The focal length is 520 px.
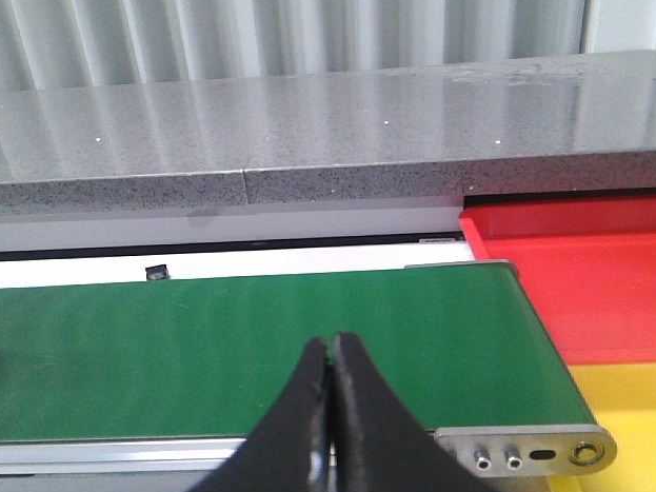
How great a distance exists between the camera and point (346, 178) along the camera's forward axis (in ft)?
1.702

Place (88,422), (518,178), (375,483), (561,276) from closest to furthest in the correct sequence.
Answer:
(375,483) → (88,422) → (561,276) → (518,178)

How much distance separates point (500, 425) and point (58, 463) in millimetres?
214

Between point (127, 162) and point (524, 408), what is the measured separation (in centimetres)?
48.4

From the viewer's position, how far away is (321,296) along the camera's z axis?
35.2 centimetres

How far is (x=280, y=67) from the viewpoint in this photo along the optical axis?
115.1 cm

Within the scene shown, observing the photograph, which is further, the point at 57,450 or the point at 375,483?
the point at 57,450

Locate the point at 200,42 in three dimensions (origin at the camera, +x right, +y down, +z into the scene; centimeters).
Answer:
(-28.0, -44.6, 113.6)

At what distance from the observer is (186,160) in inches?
22.42

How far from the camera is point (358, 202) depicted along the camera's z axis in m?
0.553

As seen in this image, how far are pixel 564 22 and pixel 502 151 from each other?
0.691 meters

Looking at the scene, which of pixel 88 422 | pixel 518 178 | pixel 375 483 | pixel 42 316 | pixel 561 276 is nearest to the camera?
pixel 375 483

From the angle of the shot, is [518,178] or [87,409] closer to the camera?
[87,409]

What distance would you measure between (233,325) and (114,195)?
0.282 meters

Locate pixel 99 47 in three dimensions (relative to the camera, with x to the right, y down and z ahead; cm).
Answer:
(-51.2, -44.4, 116.3)

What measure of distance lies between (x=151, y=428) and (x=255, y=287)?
0.130 metres

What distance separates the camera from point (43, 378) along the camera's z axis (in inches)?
11.83

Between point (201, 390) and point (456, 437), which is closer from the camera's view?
point (456, 437)

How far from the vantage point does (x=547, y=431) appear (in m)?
0.239

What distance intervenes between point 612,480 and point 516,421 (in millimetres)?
94

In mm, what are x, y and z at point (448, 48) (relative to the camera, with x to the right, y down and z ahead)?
(256, -420, 1103)

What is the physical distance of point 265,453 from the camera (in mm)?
71

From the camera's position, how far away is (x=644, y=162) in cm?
48.7
